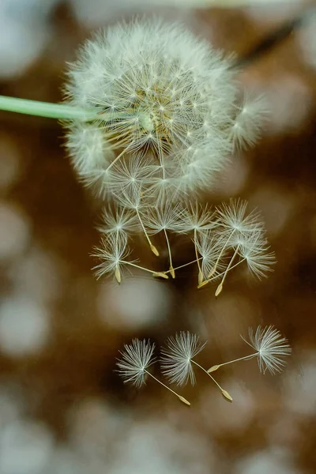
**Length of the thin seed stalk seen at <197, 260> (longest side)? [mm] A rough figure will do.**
~12 mm

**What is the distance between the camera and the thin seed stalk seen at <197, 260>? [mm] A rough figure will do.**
~171 mm

